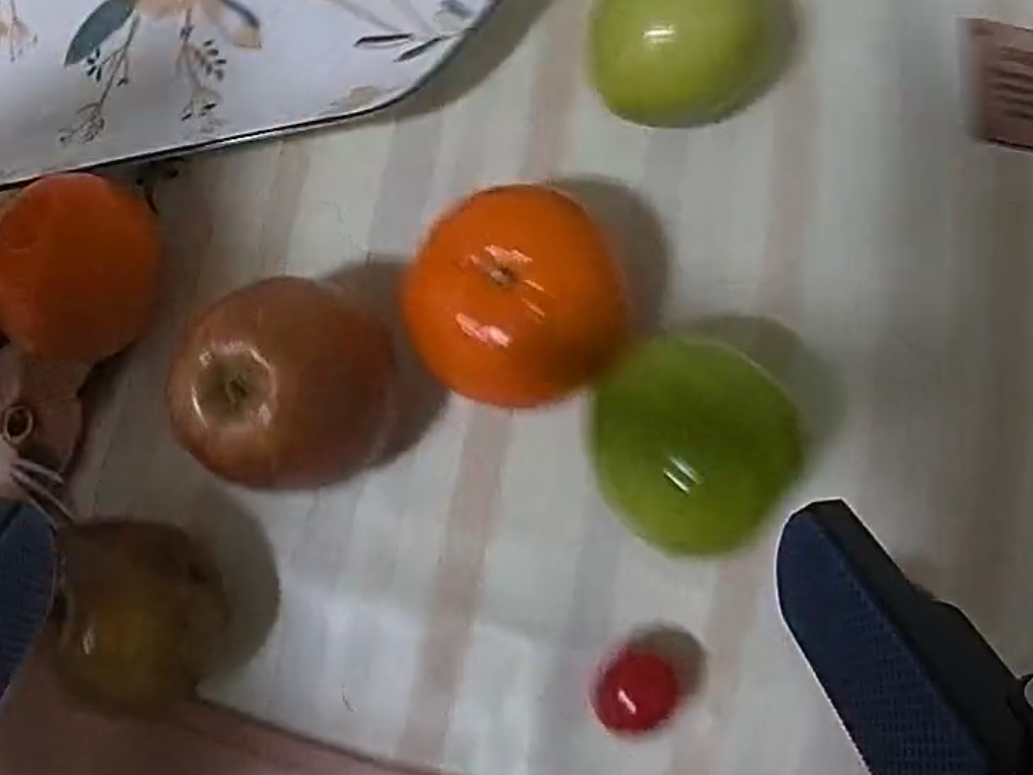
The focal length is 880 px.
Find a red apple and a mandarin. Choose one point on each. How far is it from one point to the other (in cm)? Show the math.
Red apple: at (277, 380), depth ≈ 22.1 cm
Mandarin: at (510, 295), depth ≈ 22.6 cm
Offset across the image ≈ 6.3 cm
Depth offset = 22.6 - 22.1 = 0.5 cm
Straight-line distance = √(offset across the image² + depth offset²) = √(6.3² + 0.5²) = 6.3 cm
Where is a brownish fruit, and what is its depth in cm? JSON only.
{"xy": [135, 615], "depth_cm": 22.1}
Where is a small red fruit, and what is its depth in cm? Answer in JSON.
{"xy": [631, 693], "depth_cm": 21.2}
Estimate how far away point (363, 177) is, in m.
0.295
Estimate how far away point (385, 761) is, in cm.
23.8
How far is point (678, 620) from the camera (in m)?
0.231
